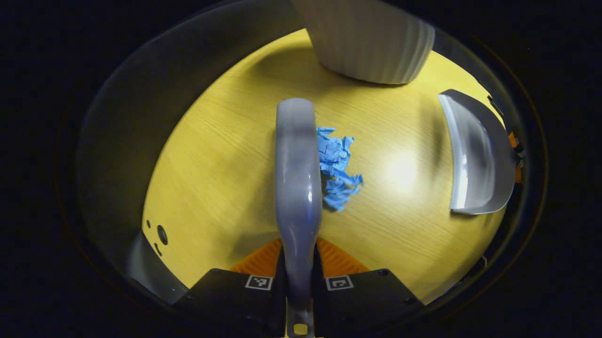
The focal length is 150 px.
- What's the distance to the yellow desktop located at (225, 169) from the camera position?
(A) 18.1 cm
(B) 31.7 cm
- A
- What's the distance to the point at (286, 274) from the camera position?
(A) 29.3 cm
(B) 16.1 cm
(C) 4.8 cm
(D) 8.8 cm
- D
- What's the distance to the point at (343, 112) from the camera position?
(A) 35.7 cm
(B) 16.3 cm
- B
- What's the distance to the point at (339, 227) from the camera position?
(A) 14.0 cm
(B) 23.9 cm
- A
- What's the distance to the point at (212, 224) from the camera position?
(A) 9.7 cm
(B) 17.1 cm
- B
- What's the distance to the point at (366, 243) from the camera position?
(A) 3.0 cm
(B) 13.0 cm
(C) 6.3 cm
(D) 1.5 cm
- B
